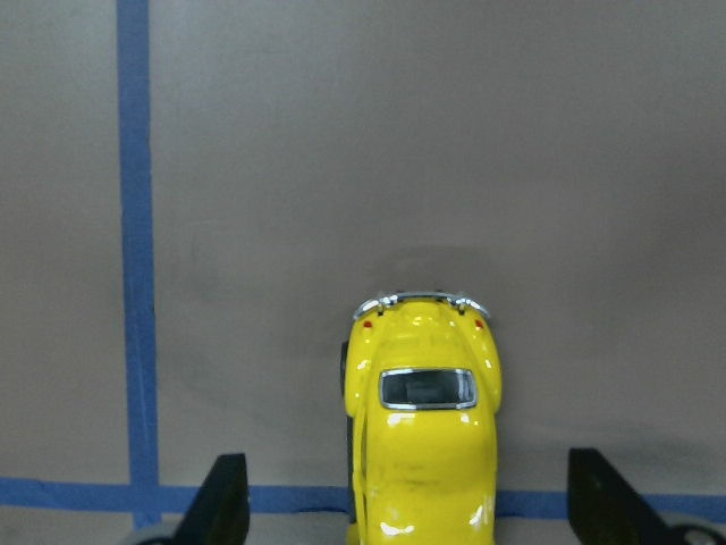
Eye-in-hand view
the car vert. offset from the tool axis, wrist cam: 35 millimeters up.
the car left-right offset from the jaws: 4 millimeters to the right.
